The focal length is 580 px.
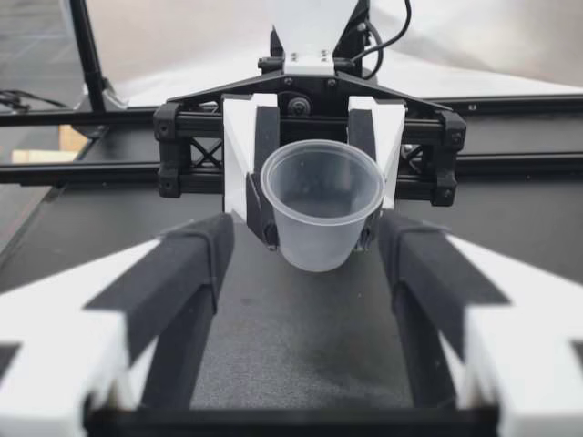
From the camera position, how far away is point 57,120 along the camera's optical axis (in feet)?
2.76

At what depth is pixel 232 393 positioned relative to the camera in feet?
1.34

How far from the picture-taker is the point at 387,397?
1.311 feet

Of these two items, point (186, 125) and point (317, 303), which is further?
point (317, 303)

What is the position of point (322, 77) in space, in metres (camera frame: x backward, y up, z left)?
(-0.288, 0.074, -0.017)

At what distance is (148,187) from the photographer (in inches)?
26.70

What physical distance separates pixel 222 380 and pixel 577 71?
2.352 ft

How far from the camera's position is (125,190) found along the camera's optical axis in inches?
26.44

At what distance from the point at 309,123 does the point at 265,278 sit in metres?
0.25

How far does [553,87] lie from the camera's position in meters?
0.85

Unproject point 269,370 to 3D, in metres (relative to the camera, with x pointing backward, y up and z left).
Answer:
(-0.425, -0.105, 0.014)

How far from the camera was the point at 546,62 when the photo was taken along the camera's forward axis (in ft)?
2.77

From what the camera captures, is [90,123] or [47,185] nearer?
[47,185]

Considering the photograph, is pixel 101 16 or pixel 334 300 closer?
pixel 334 300

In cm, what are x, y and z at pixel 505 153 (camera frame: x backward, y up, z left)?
(-67.5, 8.6, -25.2)

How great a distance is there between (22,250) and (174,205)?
0.524 feet

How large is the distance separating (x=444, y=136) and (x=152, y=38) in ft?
2.15

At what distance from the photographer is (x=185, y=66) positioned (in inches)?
34.03

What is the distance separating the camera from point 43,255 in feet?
1.86

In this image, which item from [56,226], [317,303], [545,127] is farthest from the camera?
[545,127]

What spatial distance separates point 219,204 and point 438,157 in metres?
0.37

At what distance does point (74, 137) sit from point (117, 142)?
11.4 cm

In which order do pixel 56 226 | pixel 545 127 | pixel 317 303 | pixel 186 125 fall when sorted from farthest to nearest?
pixel 545 127
pixel 56 226
pixel 317 303
pixel 186 125
